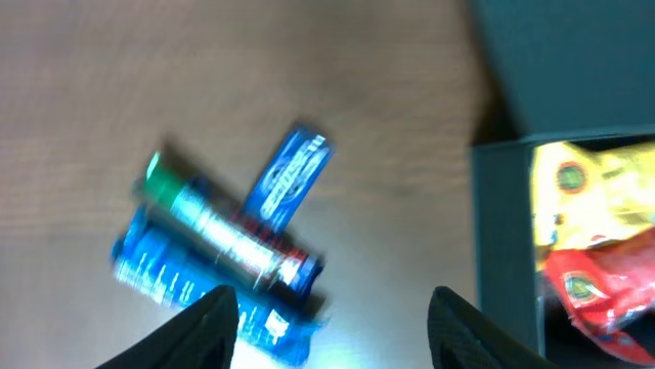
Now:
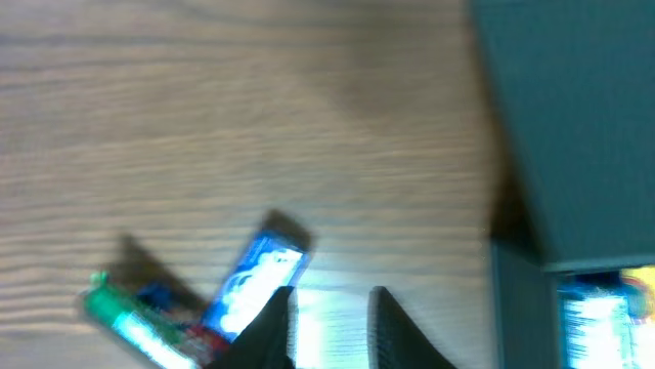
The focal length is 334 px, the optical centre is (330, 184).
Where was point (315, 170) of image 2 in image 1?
[337, 86]
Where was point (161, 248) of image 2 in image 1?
[202, 146]
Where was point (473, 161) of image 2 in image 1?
[459, 85]
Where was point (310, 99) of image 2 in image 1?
[335, 28]
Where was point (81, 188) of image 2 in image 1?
[131, 91]
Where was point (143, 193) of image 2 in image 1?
[189, 98]
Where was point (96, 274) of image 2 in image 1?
[142, 168]
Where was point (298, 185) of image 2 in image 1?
[323, 97]
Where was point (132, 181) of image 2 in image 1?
[179, 88]
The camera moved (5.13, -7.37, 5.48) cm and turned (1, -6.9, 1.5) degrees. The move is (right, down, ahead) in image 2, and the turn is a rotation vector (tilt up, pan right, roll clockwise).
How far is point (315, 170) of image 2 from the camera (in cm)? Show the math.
Same point in image 1: (337, 86)
Lens distortion: small
With the camera's turn undone = (337, 86) rotated by (-1, 6.9, -1.5) degrees = (375, 91)
Parallax in y = 91 - 170 = -79 px
Pixels from centre = 91 - 184 = -93 px
Depth = (focal length × move down - pixels from centre × move ahead) / parallax = (334 × (-7.37) - (-93) × 5.48) / (-79) = (-2461.58 - (-509.64)) / (-79) = -1951.94 / (-79) = 24.7 cm
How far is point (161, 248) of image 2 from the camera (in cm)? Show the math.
Same point in image 1: (202, 146)
Lens distortion: small
With the camera's turn undone = (202, 146) rotated by (-1, 6.9, -1.5) degrees = (246, 156)
Parallax in y = 156 - 248 = -92 px
Pixels from centre = 156 - 184 = -28 px
Depth = (focal length × move down - pixels from centre × move ahead) / parallax = (334 × (-7.37) - (-28) × 5.48) / (-92) = (-2461.58 - (-153.44)) / (-92) = -2308.14 / (-92) = 25.1 cm
